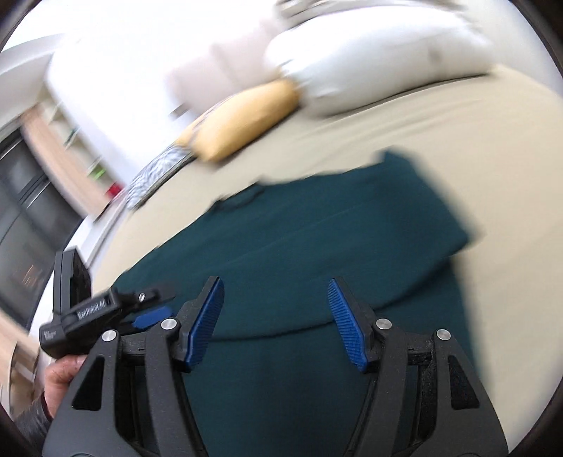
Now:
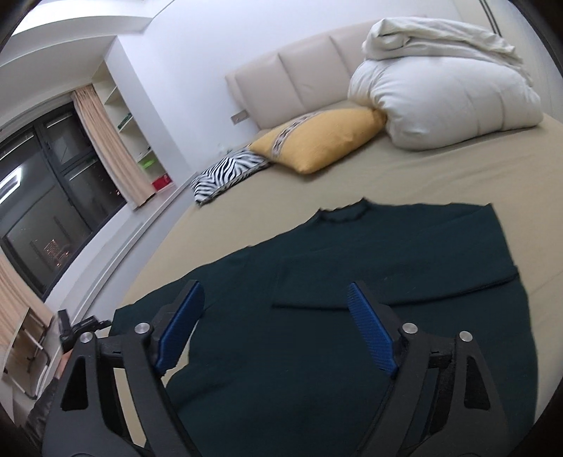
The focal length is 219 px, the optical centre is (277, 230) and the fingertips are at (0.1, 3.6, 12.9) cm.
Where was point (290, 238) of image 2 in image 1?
[192, 233]
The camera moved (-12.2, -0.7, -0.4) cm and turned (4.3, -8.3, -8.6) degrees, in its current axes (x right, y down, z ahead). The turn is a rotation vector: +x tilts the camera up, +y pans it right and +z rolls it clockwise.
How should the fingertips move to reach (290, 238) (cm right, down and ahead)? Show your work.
In image 1: (192, 233)
Lens distortion: too large to triangulate
Estimated depth: about 39.3 cm
Right of the camera = (x - centre x) * depth / focal length = (290 - 277) * 39.3 / 219 = 2.3 cm
Down from the camera = (y - centre y) * depth / focal length = (238 - 230) * 39.3 / 219 = 1.4 cm
Offset = (right, down, depth) - fingertips = (2.3, 1.4, 39.3) - (0.1, 3.6, 12.9) = (2.2, -2.2, 26.4) cm
Is that point where the fingertips would close? no
